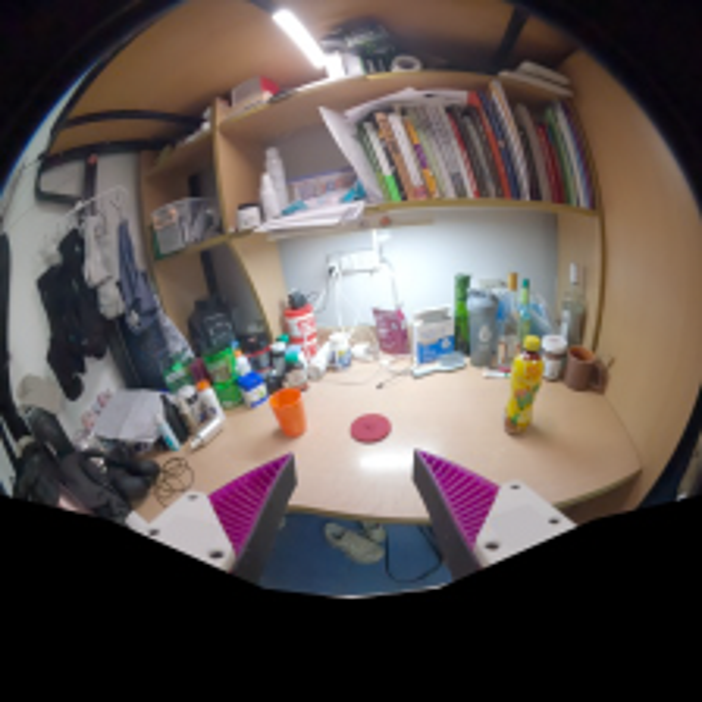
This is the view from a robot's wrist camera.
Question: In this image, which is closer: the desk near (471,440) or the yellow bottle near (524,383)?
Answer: Depth-wise, of the desk near (471,440) and the yellow bottle near (524,383), the nearer is the yellow bottle.

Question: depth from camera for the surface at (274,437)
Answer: In camera coordinates, the surface at (274,437) has a depth of 61.1 cm.

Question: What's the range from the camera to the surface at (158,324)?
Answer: The z-distance from the camera to the surface at (158,324) is 72.8 cm.

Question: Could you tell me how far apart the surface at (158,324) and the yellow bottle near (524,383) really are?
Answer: A string stretched from the surface at (158,324) to the yellow bottle near (524,383) would measure 100.6 cm.

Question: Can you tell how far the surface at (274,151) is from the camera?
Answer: In this image, the depth of the surface at (274,151) is roughly 63.0 cm.

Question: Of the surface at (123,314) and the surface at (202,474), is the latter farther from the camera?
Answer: Nope

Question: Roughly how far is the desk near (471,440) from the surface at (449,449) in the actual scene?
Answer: The distance of the desk near (471,440) from the surface at (449,449) is about 5.3 cm.

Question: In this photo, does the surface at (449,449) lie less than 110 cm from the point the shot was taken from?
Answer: Yep

